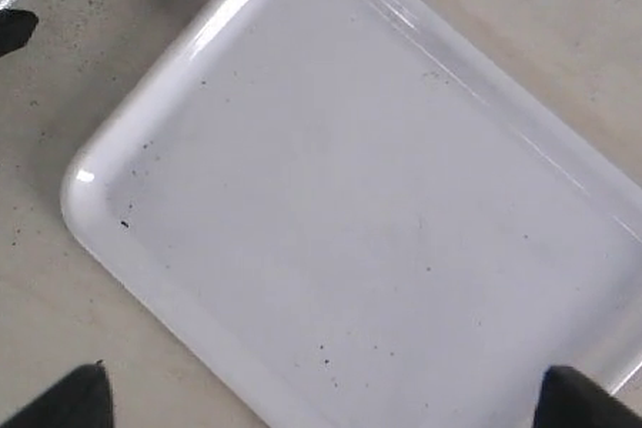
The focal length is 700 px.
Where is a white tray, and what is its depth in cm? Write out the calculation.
Position in the image: (377, 236)
Endpoints: (229, 386), (517, 85)
Size in pixels = √((517 − 229)² + (386 − 85)²) = 417 px
Real size ≈ 19.4 cm
Depth = focal length × real size / size in pixels = 700 × 19.4 / 417 = 32.6 cm
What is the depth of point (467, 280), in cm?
32.8
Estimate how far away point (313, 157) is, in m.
0.338
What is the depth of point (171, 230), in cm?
34.7
